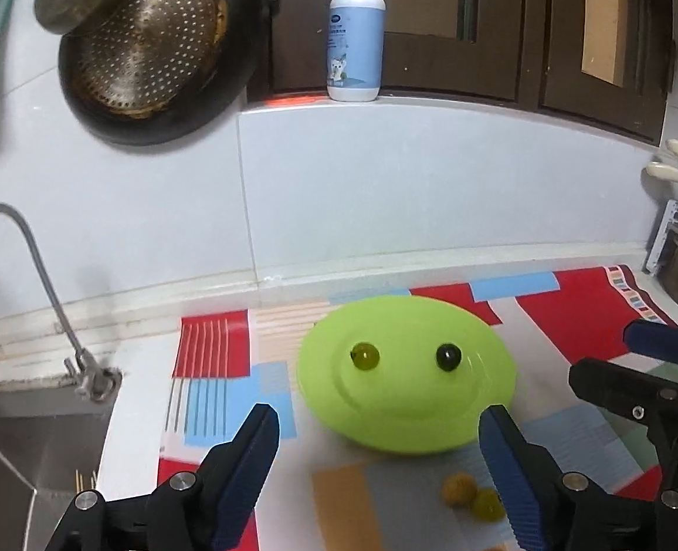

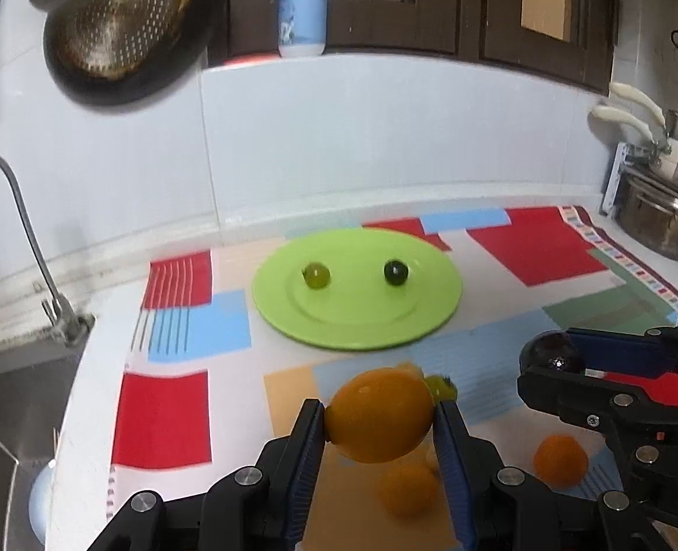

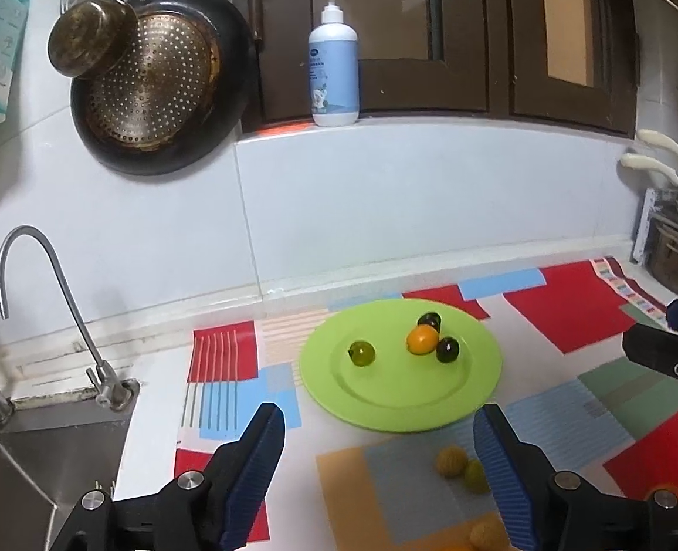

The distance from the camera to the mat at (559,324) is 41.4 centimeters.
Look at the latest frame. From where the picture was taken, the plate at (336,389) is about 34.7 centimeters away.
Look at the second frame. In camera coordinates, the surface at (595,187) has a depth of 58.7 centimeters.
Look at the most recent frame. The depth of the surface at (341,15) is 35.6 centimeters.
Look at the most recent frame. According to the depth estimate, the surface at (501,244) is 51.8 centimeters from the camera.
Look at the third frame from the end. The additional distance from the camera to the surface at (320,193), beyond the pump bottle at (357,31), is 8.4 centimeters.
